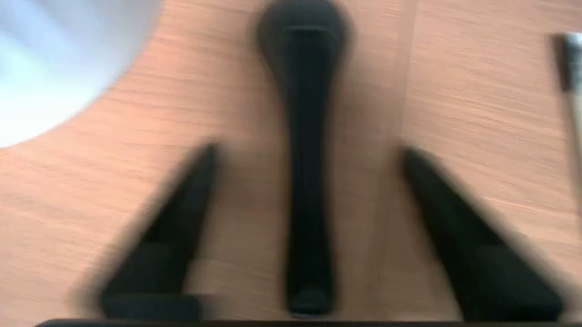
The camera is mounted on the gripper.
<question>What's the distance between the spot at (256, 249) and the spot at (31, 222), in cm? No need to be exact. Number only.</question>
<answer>11</answer>
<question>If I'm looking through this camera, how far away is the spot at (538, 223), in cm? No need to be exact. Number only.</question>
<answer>15</answer>
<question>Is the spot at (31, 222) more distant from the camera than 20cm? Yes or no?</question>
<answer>no</answer>
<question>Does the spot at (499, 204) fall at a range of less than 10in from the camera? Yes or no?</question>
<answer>yes</answer>
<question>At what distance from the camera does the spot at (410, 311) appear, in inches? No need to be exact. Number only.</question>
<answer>5</answer>
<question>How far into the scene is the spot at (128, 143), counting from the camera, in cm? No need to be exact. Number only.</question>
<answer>15</answer>
